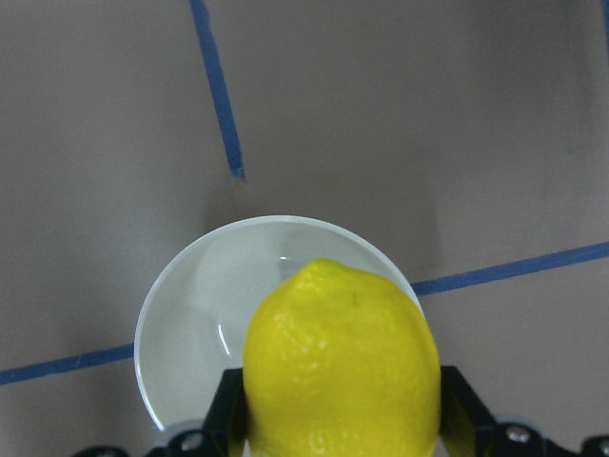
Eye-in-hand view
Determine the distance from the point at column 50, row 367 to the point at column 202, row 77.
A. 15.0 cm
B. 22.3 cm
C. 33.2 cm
B
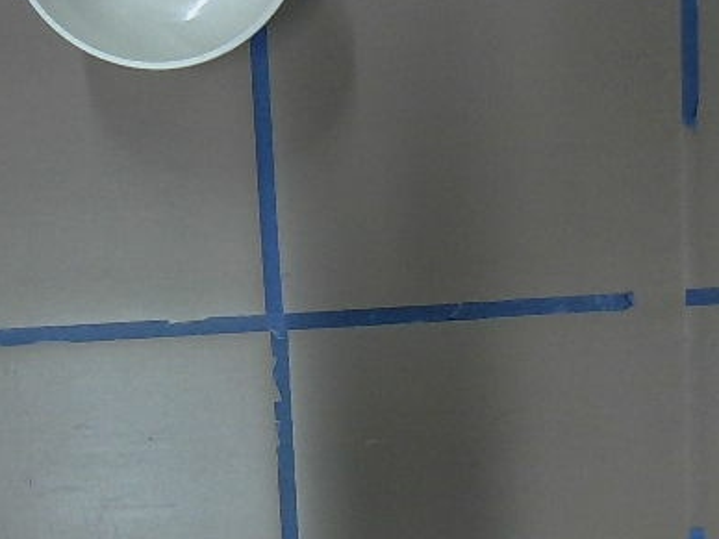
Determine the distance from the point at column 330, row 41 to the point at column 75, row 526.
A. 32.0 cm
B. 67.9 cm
A
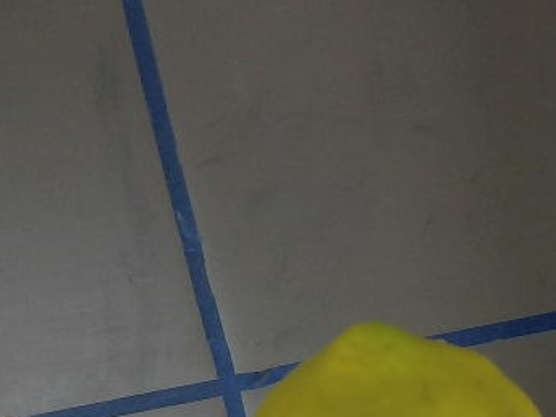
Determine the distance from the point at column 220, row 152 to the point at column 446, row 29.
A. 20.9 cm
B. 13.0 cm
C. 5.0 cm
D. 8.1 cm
B
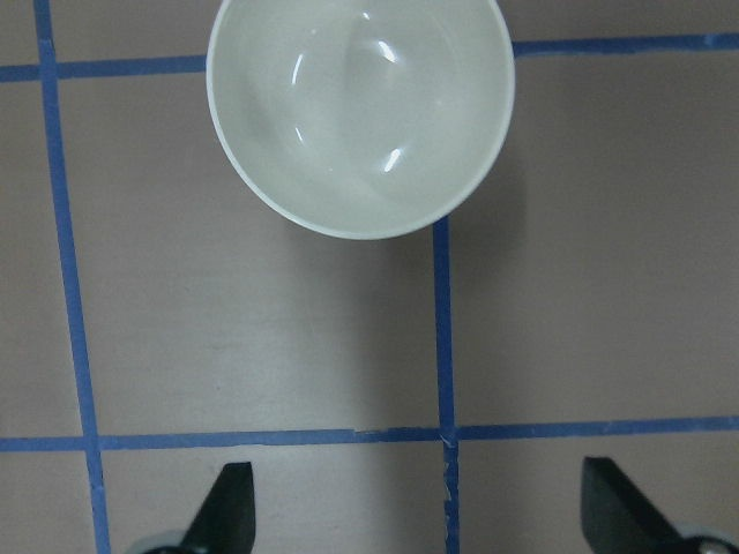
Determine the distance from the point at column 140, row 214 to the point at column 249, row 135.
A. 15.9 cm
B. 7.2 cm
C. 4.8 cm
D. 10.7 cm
D
